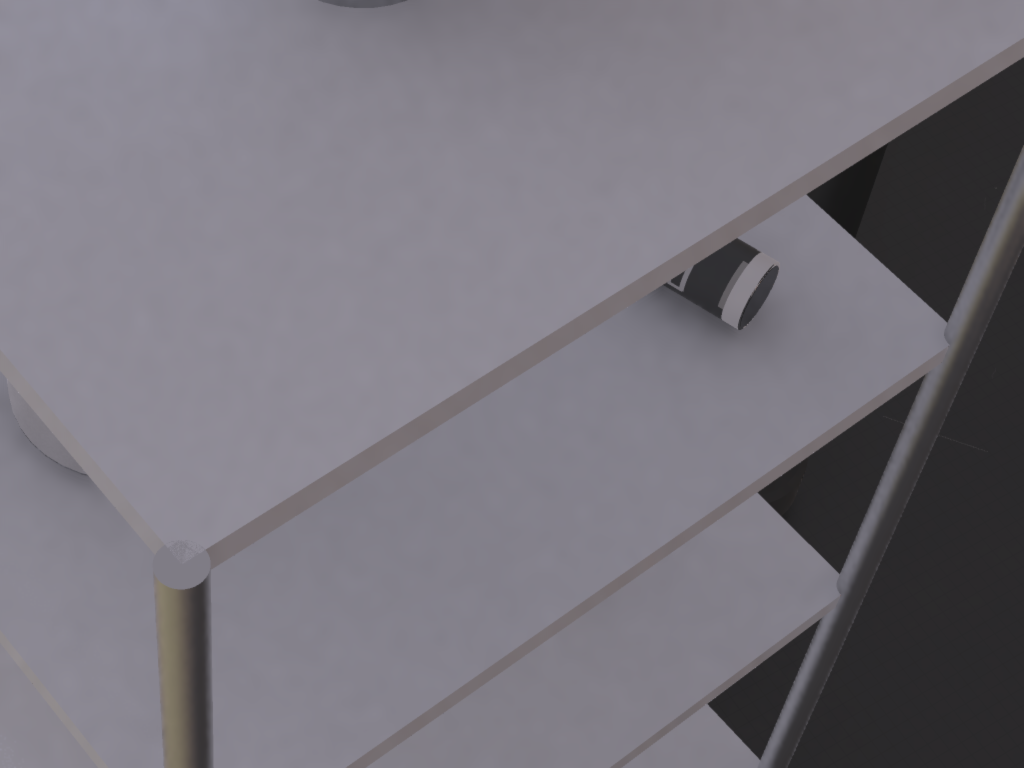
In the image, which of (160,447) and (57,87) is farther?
(57,87)

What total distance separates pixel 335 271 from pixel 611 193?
2.90 inches

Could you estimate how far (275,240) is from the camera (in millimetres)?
545

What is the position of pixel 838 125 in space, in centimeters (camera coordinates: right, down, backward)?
(8.4, -6.7, -58.5)

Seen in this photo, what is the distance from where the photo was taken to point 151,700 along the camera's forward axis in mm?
656

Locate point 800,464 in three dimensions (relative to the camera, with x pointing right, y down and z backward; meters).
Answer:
(0.167, 0.047, -1.312)

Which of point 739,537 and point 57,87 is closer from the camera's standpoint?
point 57,87

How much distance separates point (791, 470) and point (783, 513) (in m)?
0.03

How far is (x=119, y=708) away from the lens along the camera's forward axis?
0.65m

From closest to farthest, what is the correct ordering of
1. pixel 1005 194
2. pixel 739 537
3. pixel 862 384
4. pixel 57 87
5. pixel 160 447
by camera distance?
pixel 160 447
pixel 57 87
pixel 1005 194
pixel 862 384
pixel 739 537

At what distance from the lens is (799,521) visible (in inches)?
52.39

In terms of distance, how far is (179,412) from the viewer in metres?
0.51

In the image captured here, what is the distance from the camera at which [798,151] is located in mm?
579

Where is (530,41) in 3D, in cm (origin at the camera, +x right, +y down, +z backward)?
(0.5, -8.9, -59.2)

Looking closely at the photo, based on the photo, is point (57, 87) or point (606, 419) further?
point (606, 419)

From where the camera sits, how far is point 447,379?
52.6cm

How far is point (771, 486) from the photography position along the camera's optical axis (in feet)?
4.27

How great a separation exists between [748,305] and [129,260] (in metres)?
0.26

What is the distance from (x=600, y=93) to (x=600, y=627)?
0.34 m

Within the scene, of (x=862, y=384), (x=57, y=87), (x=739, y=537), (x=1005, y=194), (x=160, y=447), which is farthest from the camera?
(x=739, y=537)

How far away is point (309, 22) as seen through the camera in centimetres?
58.8

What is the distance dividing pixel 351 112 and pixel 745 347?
0.22 m

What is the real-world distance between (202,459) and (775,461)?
10.58 inches
